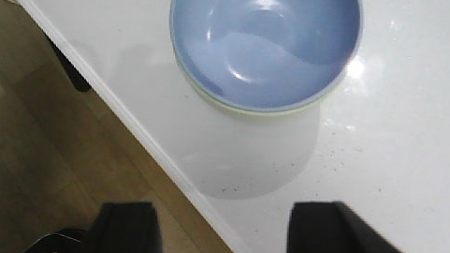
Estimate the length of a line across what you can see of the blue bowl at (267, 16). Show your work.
True size ≈ 13.3 cm
Edges: (170, 20), (360, 20)
Size in pixels = 360 − 170 = 190 px
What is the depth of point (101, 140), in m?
1.229
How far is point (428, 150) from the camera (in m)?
0.356
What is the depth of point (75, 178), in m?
1.188
